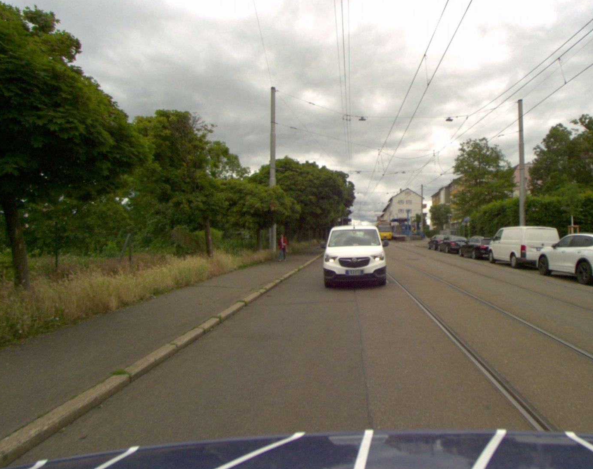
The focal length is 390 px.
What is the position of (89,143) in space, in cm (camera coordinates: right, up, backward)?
(-274, 125, -604)

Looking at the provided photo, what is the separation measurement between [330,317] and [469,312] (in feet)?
9.64

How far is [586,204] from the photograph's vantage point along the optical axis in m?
21.9

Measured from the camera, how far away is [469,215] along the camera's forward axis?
3907cm

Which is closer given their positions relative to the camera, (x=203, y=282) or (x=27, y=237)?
(x=203, y=282)

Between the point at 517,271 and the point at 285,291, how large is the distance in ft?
36.1

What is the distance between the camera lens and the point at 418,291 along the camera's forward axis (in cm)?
1082

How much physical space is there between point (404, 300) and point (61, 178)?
7346 mm

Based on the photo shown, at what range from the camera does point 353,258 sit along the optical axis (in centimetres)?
1054

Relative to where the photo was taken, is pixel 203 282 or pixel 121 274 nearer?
pixel 121 274

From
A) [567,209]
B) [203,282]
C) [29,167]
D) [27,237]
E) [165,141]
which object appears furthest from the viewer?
[567,209]

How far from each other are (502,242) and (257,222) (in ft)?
40.0

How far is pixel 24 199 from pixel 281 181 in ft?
69.9

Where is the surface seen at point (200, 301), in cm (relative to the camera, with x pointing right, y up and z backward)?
(-217, -159, -1002)

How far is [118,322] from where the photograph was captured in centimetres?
796

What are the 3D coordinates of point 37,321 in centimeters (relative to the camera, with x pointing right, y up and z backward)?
(-381, -132, -684)

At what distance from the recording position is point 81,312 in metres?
7.84

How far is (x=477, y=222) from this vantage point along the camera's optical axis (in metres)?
32.6

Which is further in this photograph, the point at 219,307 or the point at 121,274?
the point at 121,274

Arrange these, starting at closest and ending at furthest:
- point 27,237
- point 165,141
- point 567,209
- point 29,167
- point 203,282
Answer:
point 29,167 → point 203,282 → point 165,141 → point 27,237 → point 567,209

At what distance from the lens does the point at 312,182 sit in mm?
27887

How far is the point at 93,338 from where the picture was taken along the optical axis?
6.90 meters

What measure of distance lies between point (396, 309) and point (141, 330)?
4954mm
